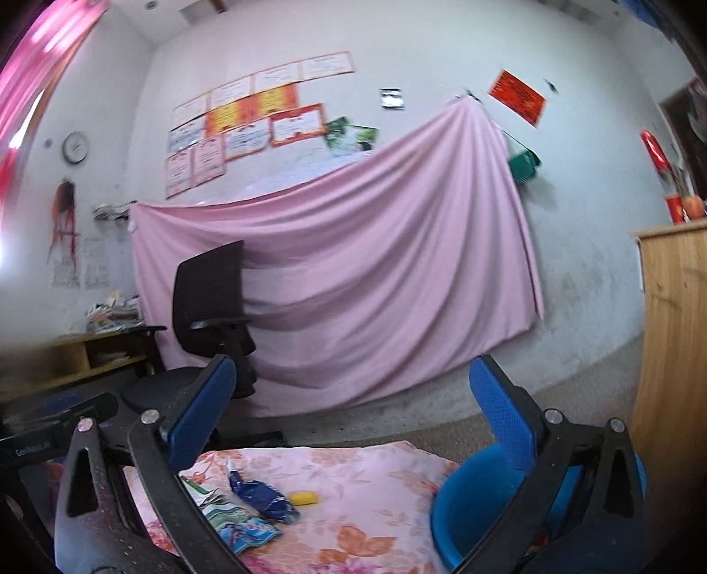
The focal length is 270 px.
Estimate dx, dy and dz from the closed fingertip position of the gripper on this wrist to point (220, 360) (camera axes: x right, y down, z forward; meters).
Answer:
(-0.052, -0.005, -0.033)

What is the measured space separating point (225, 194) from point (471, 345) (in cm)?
130.2

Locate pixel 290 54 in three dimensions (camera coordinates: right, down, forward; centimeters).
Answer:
(-34.4, -134.0, 116.1)

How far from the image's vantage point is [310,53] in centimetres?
115.1

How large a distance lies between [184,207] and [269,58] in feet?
3.409

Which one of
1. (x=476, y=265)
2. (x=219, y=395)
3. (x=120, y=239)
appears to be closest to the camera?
(x=219, y=395)

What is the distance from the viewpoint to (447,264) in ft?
3.356

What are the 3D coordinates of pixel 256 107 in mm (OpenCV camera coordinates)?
(-492, -924, 1167)

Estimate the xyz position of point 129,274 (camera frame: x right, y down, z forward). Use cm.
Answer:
(-128.2, -3.8, 120.4)

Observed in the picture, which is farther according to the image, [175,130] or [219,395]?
[175,130]

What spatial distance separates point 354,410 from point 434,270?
2.286 ft

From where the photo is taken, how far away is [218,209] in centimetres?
108.4

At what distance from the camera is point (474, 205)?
1.014m

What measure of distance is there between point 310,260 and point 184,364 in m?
0.762

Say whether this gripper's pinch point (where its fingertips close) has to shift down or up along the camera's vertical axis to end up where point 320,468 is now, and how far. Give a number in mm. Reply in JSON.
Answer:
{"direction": "down", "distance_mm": 218}

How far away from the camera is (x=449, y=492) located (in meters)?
0.238

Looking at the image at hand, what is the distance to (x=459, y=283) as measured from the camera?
1011 mm

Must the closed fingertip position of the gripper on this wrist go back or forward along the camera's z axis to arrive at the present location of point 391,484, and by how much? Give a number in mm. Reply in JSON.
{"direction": "forward", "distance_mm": 118}

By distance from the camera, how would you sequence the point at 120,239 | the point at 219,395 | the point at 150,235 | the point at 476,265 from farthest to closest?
the point at 120,239, the point at 150,235, the point at 476,265, the point at 219,395

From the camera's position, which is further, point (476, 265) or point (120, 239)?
point (120, 239)

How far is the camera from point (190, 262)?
1082 mm

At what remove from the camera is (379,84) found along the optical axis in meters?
1.116

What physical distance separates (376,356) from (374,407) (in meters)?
0.269

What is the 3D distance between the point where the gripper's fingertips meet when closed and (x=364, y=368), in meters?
0.966

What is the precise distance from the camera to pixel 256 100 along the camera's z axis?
116.8cm

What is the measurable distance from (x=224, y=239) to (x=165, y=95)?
136.5 centimetres
